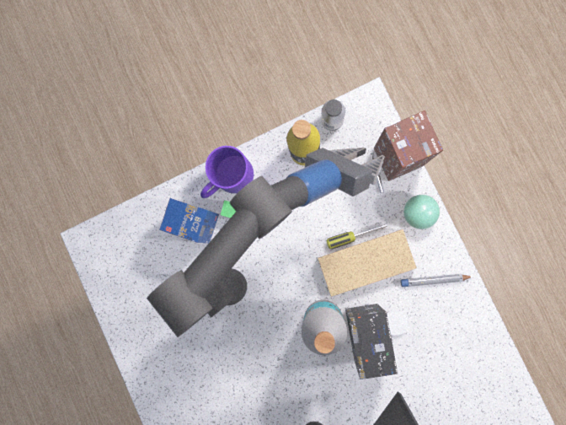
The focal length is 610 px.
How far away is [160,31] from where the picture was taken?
2102 mm

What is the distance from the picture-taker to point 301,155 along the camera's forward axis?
1.083 meters

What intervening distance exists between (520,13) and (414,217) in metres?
1.231

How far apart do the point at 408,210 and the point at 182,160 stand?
1104 millimetres

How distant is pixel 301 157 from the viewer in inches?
43.44

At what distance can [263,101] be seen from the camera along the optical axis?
2.065 m

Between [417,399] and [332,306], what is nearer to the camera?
[332,306]

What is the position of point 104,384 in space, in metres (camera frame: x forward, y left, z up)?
(2.042, 0.608, -0.588)

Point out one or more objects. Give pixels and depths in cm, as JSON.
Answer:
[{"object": "bottle", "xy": [323, 328], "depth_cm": 94.6}, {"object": "marker", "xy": [434, 280], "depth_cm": 117.6}, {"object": "box", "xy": [189, 222], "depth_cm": 109.7}]

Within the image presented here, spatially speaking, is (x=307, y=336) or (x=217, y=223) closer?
(x=307, y=336)

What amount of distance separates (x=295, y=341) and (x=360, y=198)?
311 mm

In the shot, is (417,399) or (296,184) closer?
(296,184)

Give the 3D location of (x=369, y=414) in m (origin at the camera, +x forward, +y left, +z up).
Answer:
(1.183, -0.167, -0.390)

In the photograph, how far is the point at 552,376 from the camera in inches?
77.11

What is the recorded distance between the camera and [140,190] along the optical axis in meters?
2.074

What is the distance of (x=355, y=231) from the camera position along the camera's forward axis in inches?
47.45

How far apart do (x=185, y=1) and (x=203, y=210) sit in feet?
4.131

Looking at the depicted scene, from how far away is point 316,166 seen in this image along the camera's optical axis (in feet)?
2.737
